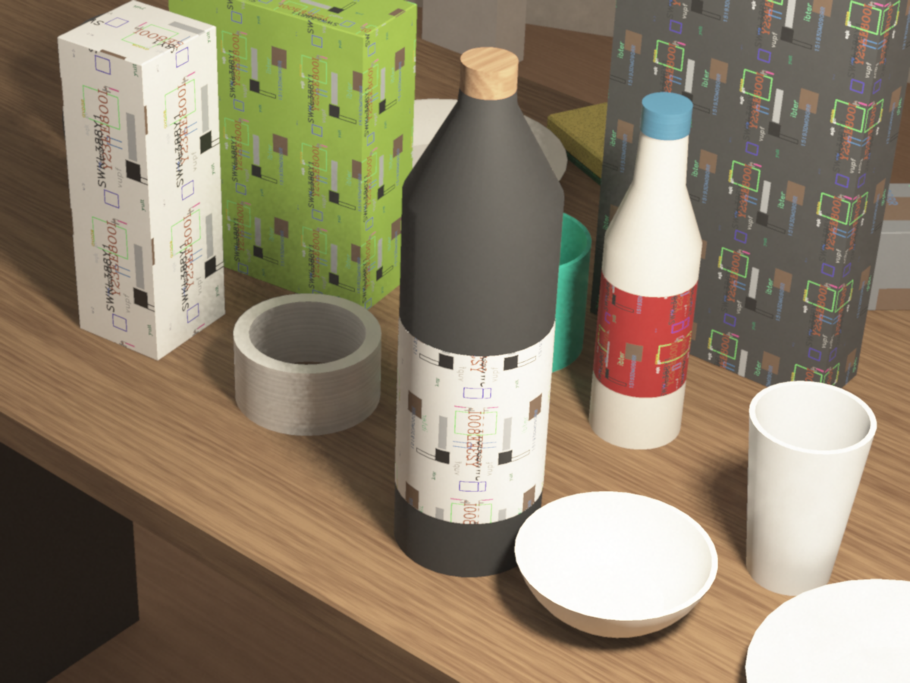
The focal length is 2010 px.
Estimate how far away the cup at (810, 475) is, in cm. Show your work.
True span ≈ 12.1 cm
Edges: (808, 590), (813, 382)
Span in pixels = √((813 − 808)² + (590 − 382)²) = 208 px
Distance = focal length × true span / span in pixels = 2010 × 12.1 / 208 = 116.9 cm
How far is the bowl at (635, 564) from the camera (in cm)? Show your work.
True span ≈ 11.2 cm
Edges: (519, 564), (717, 564)
Span in pixels = 717 − 519 = 198 px
Distance = focal length × true span / span in pixels = 2010 × 11.2 / 198 = 113.7 cm
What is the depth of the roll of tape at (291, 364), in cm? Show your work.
True span ≈ 9.3 cm
Edges: (234, 364), (380, 364)
Span in pixels = 380 − 234 = 146 px
Distance = focal length × true span / span in pixels = 2010 × 9.3 / 146 = 128.0 cm
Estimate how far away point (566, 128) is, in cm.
161.5
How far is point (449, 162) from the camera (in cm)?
105.6
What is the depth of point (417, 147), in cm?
162.3
